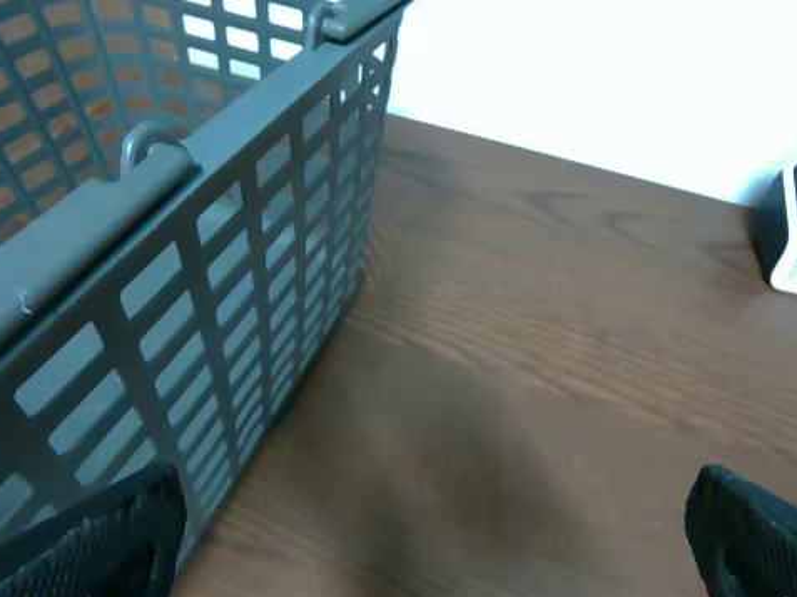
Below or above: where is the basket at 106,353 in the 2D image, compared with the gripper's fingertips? Above
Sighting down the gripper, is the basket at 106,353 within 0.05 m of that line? No
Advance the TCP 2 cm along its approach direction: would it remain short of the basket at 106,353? Yes
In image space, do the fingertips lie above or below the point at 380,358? Below
